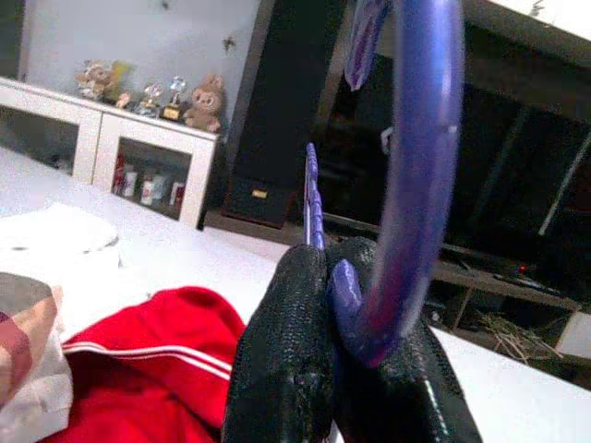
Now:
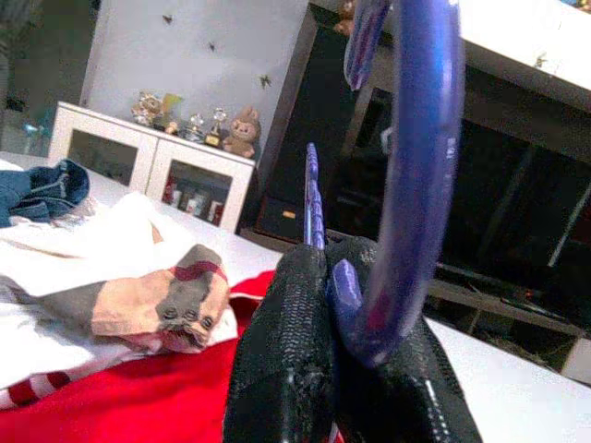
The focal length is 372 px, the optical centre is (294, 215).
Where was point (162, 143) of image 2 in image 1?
[107, 118]
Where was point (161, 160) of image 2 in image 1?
[108, 138]
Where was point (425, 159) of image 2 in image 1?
on the gripper
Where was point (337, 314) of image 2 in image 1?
on the gripper
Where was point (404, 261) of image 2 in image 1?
on the gripper
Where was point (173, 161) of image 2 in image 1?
[123, 138]
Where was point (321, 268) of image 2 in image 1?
on the gripper
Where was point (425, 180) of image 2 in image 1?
on the gripper
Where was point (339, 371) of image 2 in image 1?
on the gripper
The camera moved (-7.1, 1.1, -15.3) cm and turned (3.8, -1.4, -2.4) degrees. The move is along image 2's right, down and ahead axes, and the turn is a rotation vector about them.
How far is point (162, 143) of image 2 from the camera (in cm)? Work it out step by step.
Same point in image 1: (107, 118)
Lens distortion: small
Without the rotation = (107, 118) rotated by (-3.8, 1.4, 2.4) degrees = (125, 138)
Parallax in x = 125 − 162 = -37 px
Pixels from centre = 125 − 294 = -169 px
Depth = (focal length × move right − pixels from centre × move ahead) / parallax = (372 × (-7.1) − (-169) × (-15.3)) / (-37) = (-2641.2 − 2585.7) / (-37) = -5226.9 / (-37) = 141.3 cm
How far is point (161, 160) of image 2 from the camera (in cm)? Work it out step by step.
Same point in image 1: (108, 138)
Lens distortion: small
Without the rotation = (108, 138) rotated by (-3.8, 1.4, 2.4) degrees = (124, 157)
Parallax in x = 124 − 161 = -37 px
Pixels from centre = 124 − 294 = -170 px
Depth = (focal length × move right − pixels from centre × move ahead) / parallax = (372 × (-7.1) − (-170) × (-15.3)) / (-37) = (-2641.2 − 2601) / (-37) = -5242.2 / (-37) = 141.7 cm
